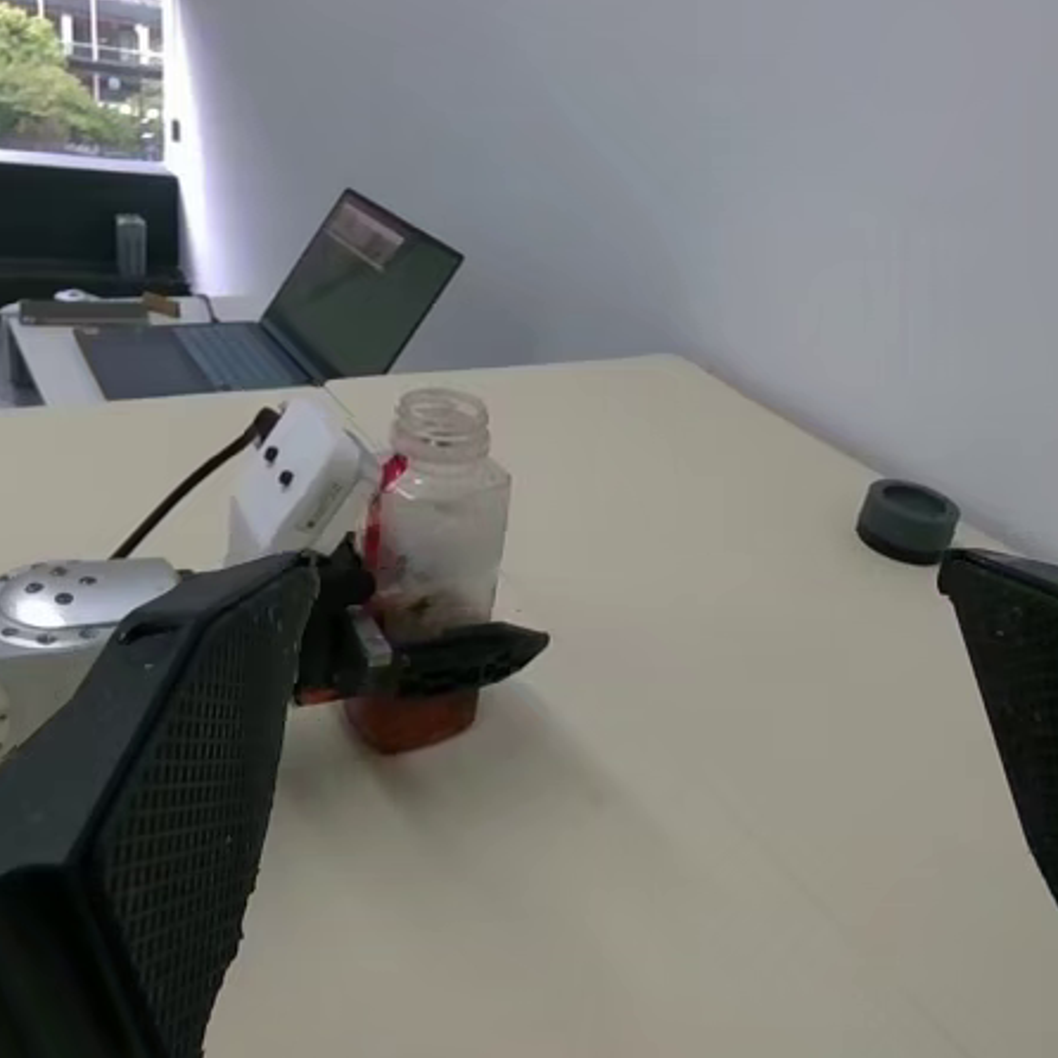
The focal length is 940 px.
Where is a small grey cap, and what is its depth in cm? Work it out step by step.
Pixel: (909, 523)
Endpoints: (865, 508), (952, 537)
Span in pixels = √((952 - 865)² + (537 - 508)²) = 92 px
Actual span ≈ 5.7 cm
Depth = focal length × actual span / span in pixels = 940 × 5.7 / 92 = 58.2 cm
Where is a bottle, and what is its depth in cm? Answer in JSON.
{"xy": [435, 539], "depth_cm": 35.6}
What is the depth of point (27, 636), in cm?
28.2
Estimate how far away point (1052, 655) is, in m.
0.082
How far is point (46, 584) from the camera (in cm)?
29.7
